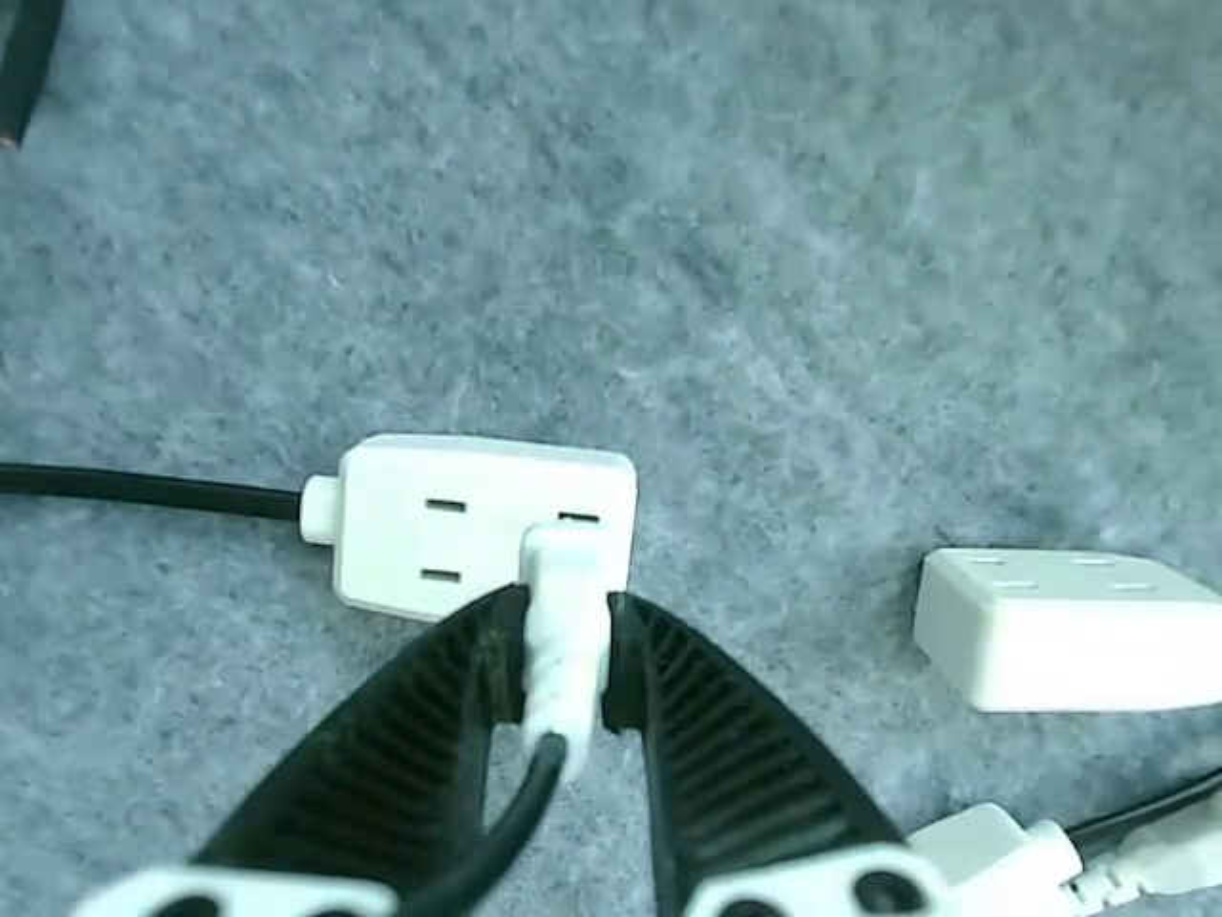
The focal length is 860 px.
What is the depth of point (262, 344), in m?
0.155
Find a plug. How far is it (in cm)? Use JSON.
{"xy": [564, 616], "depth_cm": 12.0}
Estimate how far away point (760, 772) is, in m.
0.092
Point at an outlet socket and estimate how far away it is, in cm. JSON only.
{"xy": [443, 530], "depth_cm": 14.2}
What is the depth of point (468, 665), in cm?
11.0
